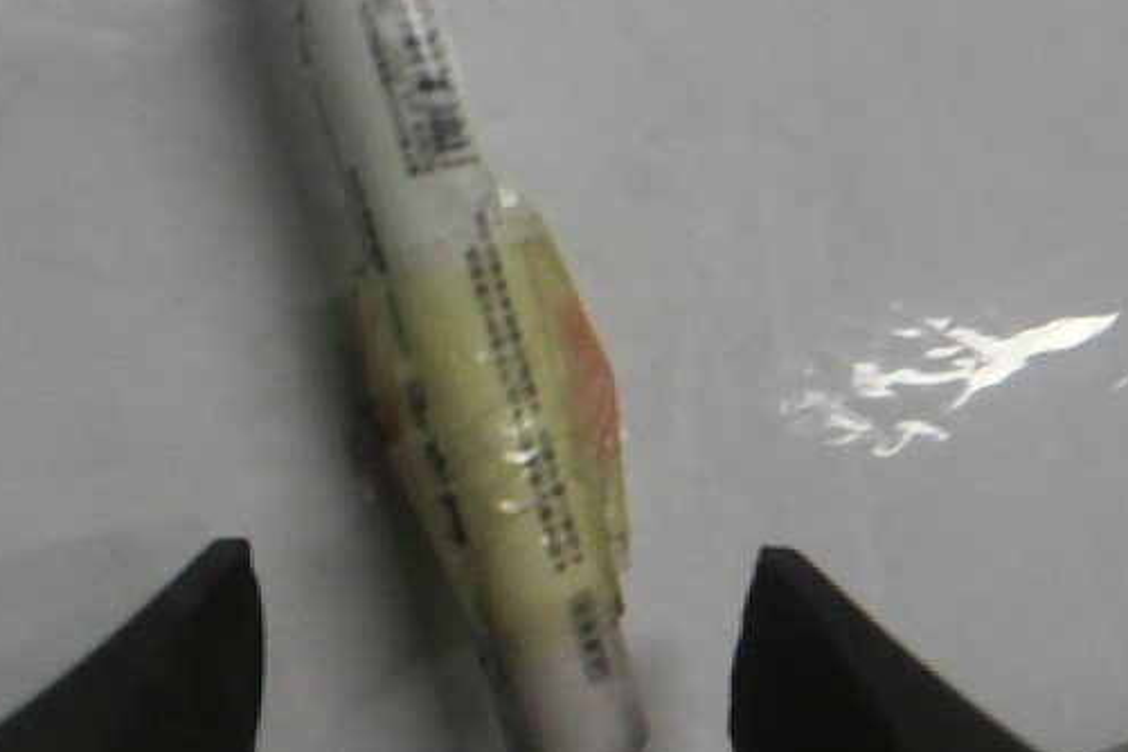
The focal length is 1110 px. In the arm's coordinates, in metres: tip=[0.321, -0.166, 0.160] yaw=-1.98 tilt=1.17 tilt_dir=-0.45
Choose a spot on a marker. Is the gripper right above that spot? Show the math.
Marker: pixel (440, 262)
Spot straight below the gripper: (503, 622)
Offset right in the image ≈ -0.011 m
Offset up in the image ≈ 0.019 m
Image right, in the arm's axes = (cos(yaw), sin(yaw)) = (cos(-1.98), sin(-1.98)) = (-0.398, -0.917)
Image up, in the arm's axes = (-sin(yaw), cos(yaw)) = (0.917, -0.398)
Move = offset right × image right + offset up × image up = -0.011 × (-0.398, -0.917) + 0.019 × (0.917, -0.398) = (0.022, 0.003) m
Target = tip + move = (0.321, -0.166) + (0.022, 0.003) = (0.343, -0.163) m
Distance to move = √(0.022² + 0.003²) = 0.022 m
Lined up (within 0.02 m)? 0.022 ≥ 0.02, so no
